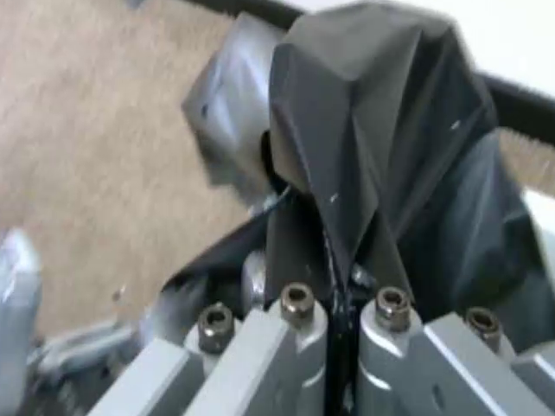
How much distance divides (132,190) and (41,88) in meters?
0.324

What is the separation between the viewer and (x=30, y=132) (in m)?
0.792

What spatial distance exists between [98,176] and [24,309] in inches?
23.05

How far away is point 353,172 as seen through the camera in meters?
0.119

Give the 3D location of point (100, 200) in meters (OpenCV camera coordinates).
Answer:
(-0.285, -0.010, 0.686)

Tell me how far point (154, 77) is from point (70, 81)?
18.8 cm

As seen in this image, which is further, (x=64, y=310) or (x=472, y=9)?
(x=64, y=310)

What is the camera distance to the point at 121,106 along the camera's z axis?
759 mm

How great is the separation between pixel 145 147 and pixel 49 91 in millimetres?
272

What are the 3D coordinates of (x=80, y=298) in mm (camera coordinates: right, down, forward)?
(-285, 98, 624)

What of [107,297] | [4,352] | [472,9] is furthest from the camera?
[107,297]

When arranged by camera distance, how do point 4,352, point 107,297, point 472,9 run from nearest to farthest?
point 4,352
point 472,9
point 107,297

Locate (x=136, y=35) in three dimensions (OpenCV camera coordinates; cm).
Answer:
(-28.0, -25.7, 82.7)

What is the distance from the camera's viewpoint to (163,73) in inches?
30.04

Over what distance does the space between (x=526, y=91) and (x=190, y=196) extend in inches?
18.15

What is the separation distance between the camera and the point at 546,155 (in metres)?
0.494

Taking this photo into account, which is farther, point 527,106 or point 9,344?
point 527,106

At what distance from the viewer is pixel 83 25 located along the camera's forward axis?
0.883m

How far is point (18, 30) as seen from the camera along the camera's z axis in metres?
0.933

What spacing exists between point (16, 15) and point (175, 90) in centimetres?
51.0

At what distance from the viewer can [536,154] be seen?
1.630 feet

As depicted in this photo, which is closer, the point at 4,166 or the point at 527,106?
the point at 527,106

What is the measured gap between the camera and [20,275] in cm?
16.1
